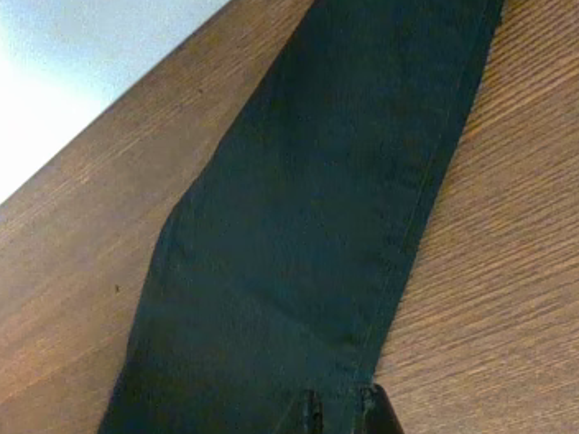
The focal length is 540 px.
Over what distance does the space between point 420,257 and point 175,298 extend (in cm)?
17.1

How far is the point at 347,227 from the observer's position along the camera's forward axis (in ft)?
0.957

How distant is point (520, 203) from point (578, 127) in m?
0.042

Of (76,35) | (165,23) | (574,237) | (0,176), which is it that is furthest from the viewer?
(0,176)

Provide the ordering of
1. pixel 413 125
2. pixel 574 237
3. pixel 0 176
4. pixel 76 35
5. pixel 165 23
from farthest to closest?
1. pixel 0 176
2. pixel 76 35
3. pixel 165 23
4. pixel 413 125
5. pixel 574 237

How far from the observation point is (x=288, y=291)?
31.2 cm

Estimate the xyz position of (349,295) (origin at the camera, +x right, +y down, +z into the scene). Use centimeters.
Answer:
(3.3, 4.3, 29.3)

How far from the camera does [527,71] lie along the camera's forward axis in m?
0.243

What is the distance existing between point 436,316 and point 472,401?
45mm

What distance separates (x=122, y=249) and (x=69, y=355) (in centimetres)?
10.4

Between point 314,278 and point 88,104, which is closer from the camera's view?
point 314,278

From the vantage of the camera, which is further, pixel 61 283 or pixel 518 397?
pixel 61 283

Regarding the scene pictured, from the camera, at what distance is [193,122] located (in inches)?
13.64

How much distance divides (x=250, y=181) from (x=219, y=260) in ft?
0.180

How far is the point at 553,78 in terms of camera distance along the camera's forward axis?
9.34 inches

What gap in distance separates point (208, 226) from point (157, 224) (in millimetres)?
44

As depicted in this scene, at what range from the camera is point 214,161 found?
338 mm

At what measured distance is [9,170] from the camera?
43.4 cm

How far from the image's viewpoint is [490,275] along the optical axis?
25.4 centimetres

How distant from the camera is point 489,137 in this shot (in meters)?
0.253

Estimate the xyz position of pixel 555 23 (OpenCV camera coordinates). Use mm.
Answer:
(121, -88, 236)

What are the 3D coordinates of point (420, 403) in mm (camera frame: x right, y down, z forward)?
(69, 98, 275)
